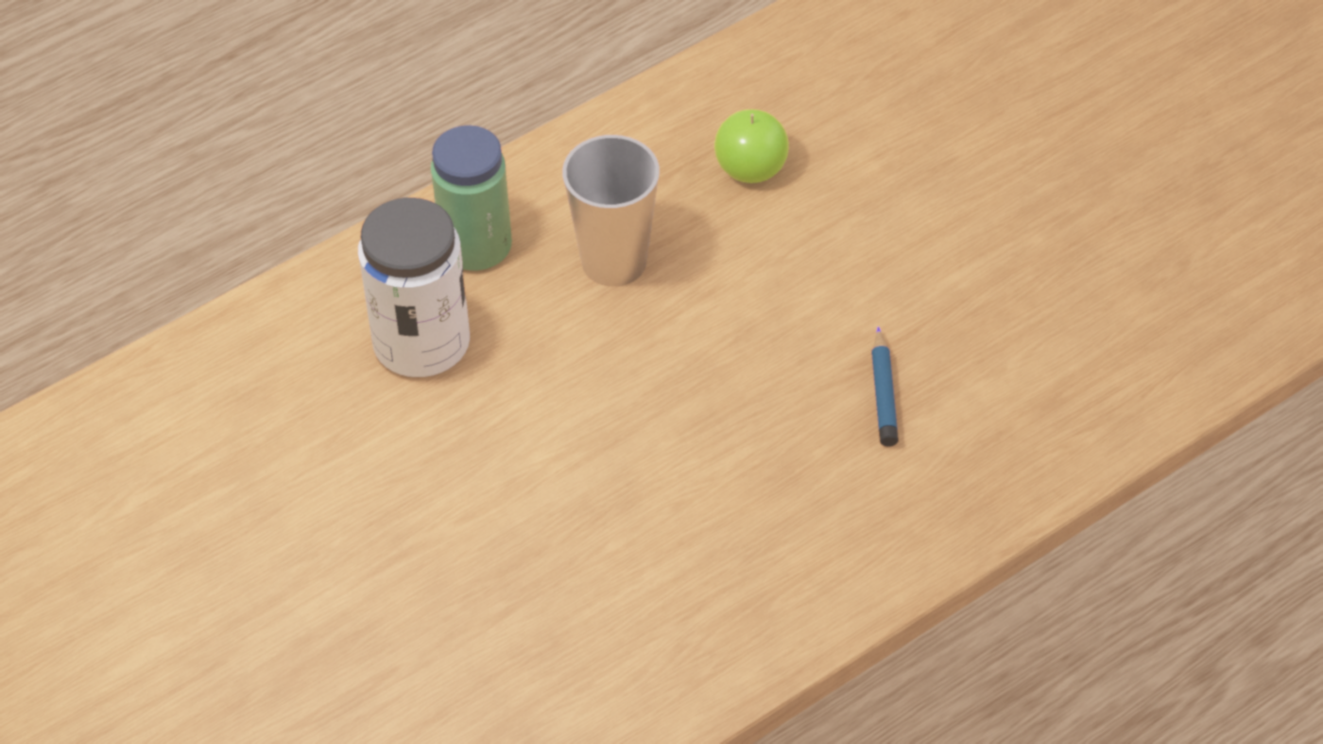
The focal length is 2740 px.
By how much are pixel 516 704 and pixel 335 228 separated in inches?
49.66

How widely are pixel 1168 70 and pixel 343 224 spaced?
1.14 m

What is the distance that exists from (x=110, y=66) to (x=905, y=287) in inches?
56.15

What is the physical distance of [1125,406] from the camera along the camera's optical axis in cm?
219.3

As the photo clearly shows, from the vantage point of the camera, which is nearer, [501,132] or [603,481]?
[603,481]

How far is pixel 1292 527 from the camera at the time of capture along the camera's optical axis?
2.93 metres

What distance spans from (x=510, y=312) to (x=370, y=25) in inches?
47.92

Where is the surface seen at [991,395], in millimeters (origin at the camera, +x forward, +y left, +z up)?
(2201, -266, -19)

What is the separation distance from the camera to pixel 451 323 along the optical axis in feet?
7.14

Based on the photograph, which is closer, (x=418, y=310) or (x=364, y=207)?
(x=418, y=310)

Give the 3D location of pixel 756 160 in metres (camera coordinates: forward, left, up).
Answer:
(2.299, -0.080, 0.177)

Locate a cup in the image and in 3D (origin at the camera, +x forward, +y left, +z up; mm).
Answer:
[611, 206], at (2175, 39, 132)

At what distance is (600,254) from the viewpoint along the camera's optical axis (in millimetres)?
2234

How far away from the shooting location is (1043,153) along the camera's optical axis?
2357mm

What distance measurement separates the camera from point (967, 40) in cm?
243.9

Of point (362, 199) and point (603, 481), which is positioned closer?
point (603, 481)

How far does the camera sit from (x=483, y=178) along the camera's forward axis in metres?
2.19

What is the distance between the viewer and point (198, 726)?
202.4cm
